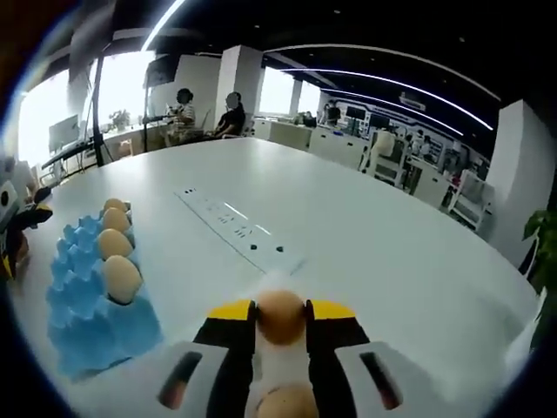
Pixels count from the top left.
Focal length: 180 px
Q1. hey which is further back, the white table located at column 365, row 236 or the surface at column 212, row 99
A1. surface at column 212, row 99

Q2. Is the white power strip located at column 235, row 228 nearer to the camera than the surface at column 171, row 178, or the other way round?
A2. white power strip located at column 235, row 228

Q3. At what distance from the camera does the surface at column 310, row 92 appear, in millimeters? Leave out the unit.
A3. 5363

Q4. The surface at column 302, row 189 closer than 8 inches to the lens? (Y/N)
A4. N

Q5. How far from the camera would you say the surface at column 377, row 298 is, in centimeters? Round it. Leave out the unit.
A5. 18

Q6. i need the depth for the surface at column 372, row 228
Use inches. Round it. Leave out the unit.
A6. 12

